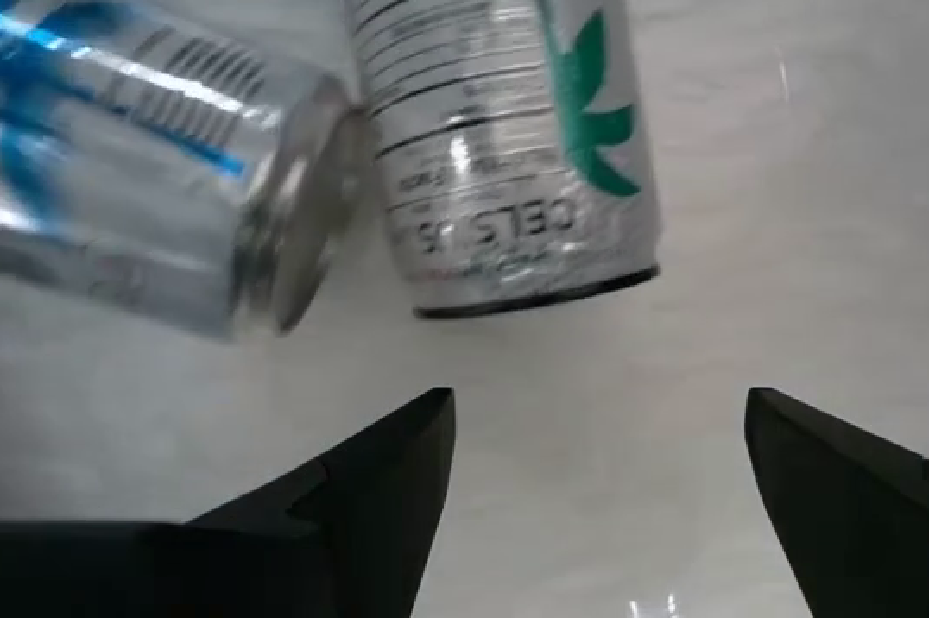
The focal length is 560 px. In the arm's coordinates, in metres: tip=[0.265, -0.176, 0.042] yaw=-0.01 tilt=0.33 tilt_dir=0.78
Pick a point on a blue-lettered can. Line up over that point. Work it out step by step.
Blue-lettered can: at (145, 170)
Spot straight below the gripper: (542, 362)
Gap right in the picture ~ -0.073 m
Gap up in the picture ~ 0.044 m
Picture right, in the arm's axes = (cos(yaw), sin(yaw)) = (cos(-0.01), sin(-0.01)) = (1.000, -0.010)
Picture up, in the arm's axes = (-sin(yaw), cos(yaw)) = (0.010, 1.000)
Move = gap right * picture right + gap up * picture up = -0.073 * (1.000, -0.010) + 0.044 * (0.010, 1.000) = (-0.073, 0.045) m
New position = tip + move = (0.265, -0.176) + (-0.073, 0.045) = (0.192, -0.131) m
Length of the move = sqrt((-0.073)**2 + 0.045**2) = 0.086 m
Lined up already (within 0.02 m)? 0.086 >= 0.02, so no
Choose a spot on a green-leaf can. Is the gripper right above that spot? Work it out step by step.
Green-leaf can: at (508, 154)
Spot straight below the gripper: (542, 362)
Gap right in the picture ~ -0.018 m
Gap up in the picture ~ 0.047 m
Picture right, in the arm's axes = (cos(yaw), sin(yaw)) = (cos(-0.01), sin(-0.01)) = (1.000, -0.010)
Picture up, in the arm's axes = (-sin(yaw), cos(yaw)) = (0.010, 1.000)
Move = gap right * picture right + gap up * picture up = -0.018 * (1.000, -0.010) + 0.047 * (0.010, 1.000) = (-0.018, 0.047) m
New position = tip + move = (0.265, -0.176) + (-0.018, 0.047) = (0.247, -0.129) m
Length of the move = sqrt((-0.018)**2 + 0.047**2) = 0.050 m
Lined up (within 0.02 m)? 0.050 >= 0.02, so no
